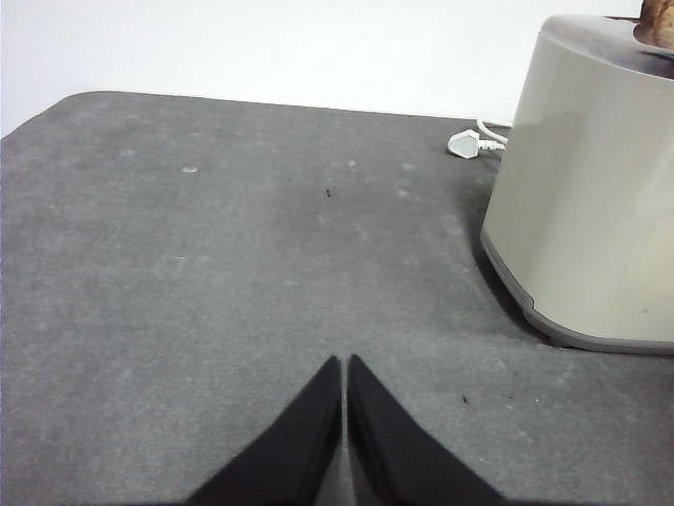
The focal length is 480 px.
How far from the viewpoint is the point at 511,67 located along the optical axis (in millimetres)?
707

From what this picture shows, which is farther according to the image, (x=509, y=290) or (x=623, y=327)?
(x=509, y=290)

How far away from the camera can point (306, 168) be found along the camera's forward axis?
0.524 m

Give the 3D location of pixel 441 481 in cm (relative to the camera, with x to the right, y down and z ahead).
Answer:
(1.4, 3.3, 7.0)

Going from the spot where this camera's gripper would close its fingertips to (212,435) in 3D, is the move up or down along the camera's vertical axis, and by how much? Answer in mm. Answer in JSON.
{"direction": "down", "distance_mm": 61}

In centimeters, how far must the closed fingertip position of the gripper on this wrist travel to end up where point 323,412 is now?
3.3

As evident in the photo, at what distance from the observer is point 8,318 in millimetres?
291

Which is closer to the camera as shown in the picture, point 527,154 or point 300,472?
point 300,472

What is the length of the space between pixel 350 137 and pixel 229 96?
20.6 cm

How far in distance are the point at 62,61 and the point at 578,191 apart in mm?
676

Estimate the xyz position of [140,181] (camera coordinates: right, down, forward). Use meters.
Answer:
(-0.195, -0.068, 0.458)

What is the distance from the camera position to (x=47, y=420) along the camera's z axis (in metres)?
0.237

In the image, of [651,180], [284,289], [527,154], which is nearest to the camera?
[651,180]

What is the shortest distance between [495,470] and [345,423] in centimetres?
7.7

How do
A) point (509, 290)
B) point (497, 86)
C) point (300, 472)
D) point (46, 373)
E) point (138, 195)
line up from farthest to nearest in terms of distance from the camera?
point (497, 86)
point (138, 195)
point (509, 290)
point (46, 373)
point (300, 472)

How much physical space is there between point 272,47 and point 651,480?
63.6cm

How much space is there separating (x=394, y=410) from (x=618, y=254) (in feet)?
0.736

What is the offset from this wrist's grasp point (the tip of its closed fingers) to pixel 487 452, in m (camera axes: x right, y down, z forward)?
(0.072, 0.072, 0.122)

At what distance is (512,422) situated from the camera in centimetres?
26.3

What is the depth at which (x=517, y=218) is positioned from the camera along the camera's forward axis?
1.068 feet

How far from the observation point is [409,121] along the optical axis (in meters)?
0.700

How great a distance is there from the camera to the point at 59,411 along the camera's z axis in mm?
241

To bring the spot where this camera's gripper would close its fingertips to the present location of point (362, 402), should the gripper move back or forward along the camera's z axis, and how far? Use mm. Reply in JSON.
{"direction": "back", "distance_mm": 29}

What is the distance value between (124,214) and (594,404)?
374 millimetres

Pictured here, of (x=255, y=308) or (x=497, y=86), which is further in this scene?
(x=497, y=86)

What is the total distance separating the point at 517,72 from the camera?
71.1 centimetres

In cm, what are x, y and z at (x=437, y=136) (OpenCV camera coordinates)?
(12.7, -16.1, 65.7)
